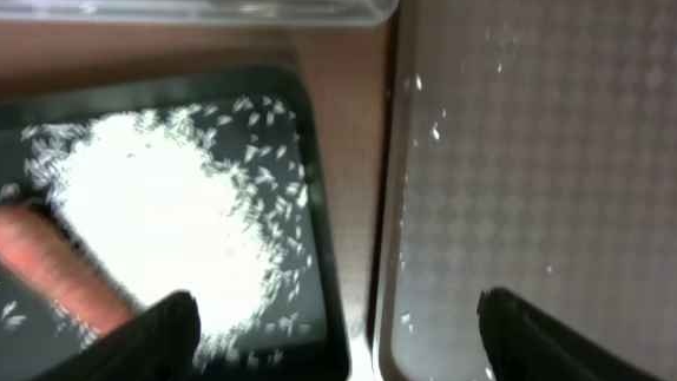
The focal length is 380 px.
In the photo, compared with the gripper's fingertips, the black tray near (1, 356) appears lower.
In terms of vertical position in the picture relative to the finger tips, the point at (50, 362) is further down.
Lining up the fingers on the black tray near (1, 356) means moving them 20.1 cm to the left and 12.8 cm down.
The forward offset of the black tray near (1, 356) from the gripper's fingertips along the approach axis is 8.5 cm.
